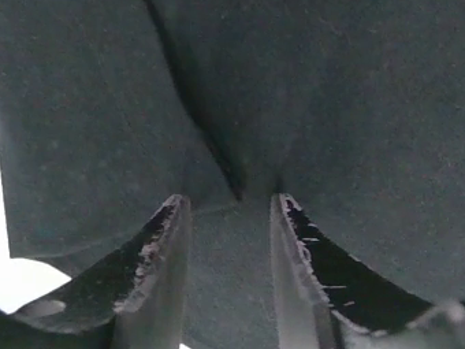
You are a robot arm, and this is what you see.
how far is the black cloth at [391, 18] away from the gripper tips -> 6.5 cm
